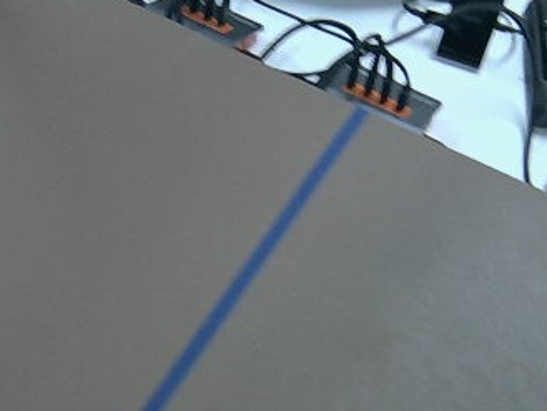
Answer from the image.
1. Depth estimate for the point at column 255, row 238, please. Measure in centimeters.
48.9
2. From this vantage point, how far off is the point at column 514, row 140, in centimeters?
66.9
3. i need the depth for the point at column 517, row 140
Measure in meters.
0.669
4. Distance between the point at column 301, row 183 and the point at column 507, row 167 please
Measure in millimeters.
225
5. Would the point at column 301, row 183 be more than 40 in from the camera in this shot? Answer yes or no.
No
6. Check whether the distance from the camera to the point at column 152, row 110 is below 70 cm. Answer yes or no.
Yes
